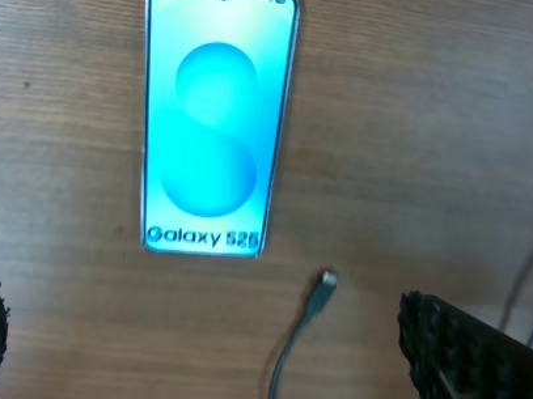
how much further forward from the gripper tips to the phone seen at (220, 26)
13.6 centimetres
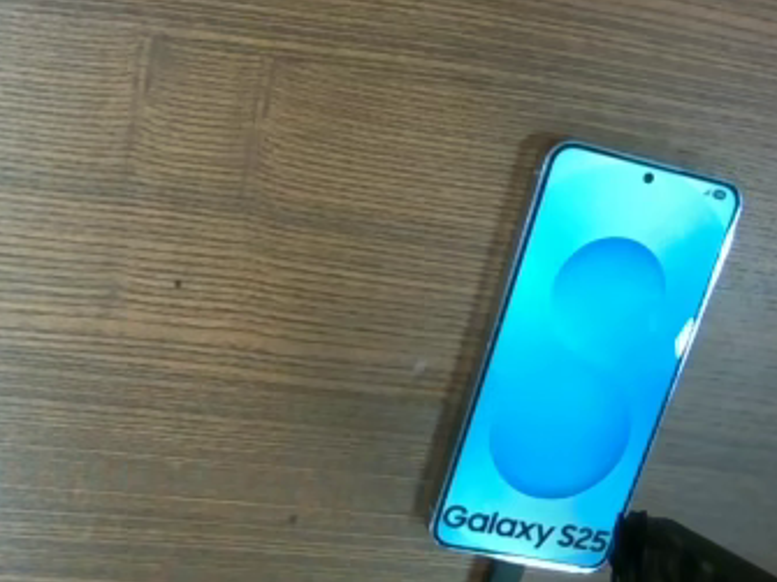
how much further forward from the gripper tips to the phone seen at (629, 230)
15.7 centimetres
